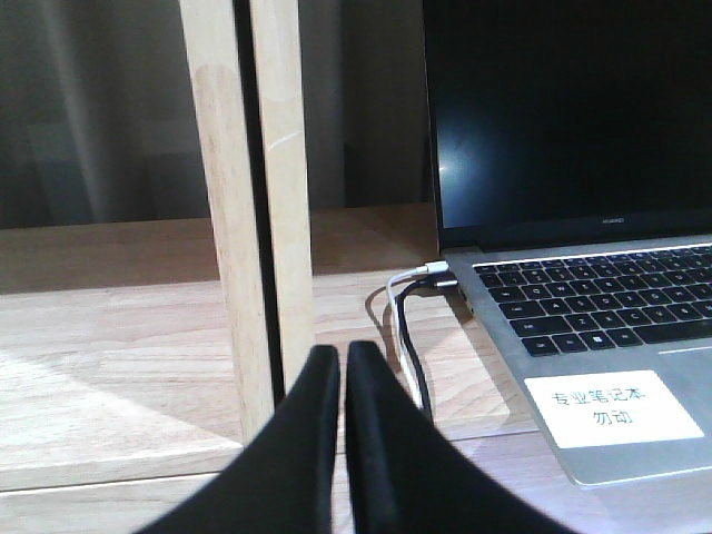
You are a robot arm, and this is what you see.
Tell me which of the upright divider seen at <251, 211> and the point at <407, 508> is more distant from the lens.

The upright divider seen at <251, 211>.

